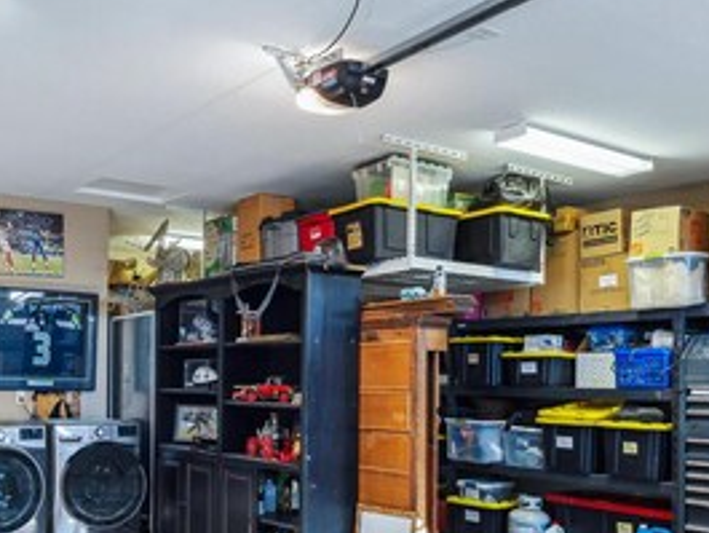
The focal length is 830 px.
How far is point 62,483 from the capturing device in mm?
5452

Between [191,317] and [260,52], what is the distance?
2.60 metres

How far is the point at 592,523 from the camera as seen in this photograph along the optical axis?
6032 millimetres

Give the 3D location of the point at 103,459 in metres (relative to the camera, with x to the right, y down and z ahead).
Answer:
(-1.81, 1.38, 5.67)

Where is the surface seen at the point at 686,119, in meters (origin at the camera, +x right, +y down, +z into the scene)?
(1.75, -0.76, 4.88)

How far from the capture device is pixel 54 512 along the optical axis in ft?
17.7

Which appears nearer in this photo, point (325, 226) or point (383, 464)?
point (383, 464)

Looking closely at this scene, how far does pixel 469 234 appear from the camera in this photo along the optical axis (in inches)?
230

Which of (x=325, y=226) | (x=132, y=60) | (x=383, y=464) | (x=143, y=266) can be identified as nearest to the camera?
(x=132, y=60)

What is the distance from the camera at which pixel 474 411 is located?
7.28 metres

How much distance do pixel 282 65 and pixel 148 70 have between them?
2.14 feet

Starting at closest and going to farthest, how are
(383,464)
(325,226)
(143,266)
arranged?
1. (383,464)
2. (325,226)
3. (143,266)

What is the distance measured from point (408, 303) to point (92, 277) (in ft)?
10.2

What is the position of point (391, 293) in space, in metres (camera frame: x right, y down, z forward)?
(0.24, 0.21, 6.03)

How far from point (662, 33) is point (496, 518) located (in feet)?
12.9

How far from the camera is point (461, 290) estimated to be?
6.71 m

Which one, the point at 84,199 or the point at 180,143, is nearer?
the point at 180,143

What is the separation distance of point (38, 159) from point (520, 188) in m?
3.22

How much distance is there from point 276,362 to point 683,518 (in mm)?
2750

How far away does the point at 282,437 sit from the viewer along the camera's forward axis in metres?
5.01

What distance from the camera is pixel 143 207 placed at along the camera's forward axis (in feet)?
22.2

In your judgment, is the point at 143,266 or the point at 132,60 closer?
the point at 132,60

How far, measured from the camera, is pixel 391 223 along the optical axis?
17.6 ft
